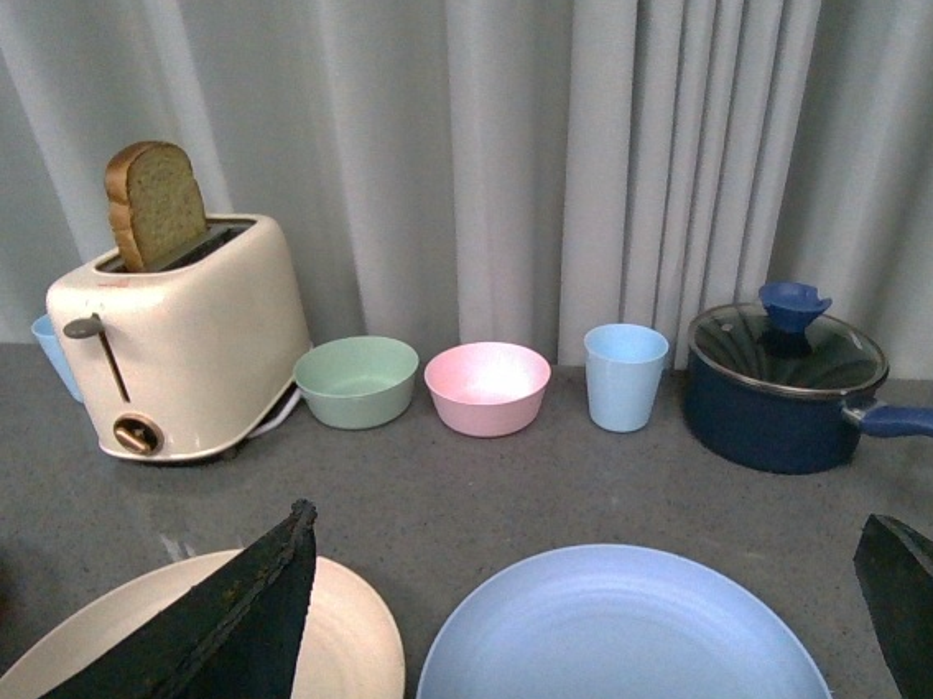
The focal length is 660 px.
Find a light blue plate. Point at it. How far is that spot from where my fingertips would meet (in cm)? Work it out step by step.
Where the fingertips would meet: pixel (578, 533), depth ≈ 10.0 cm
Light blue plate: pixel (626, 665), depth ≈ 38.3 cm
Ahead = object depth − fingertip depth = 38.3 − 10.0 = 28.3 cm
Right of the fingertips ≈ 5.0 cm
Down from the fingertips ≈ 14.1 cm
Distance = √(ahead² + right² + down²) = √(28.3² + 5.0² + 14.1²) = 32.0 cm
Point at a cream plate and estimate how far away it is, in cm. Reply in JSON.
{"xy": [354, 658], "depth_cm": 37.5}
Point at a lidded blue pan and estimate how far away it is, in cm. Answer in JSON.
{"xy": [782, 387], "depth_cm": 50.4}
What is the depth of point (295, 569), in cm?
9.1
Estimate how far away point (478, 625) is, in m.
0.39
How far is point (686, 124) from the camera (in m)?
0.56
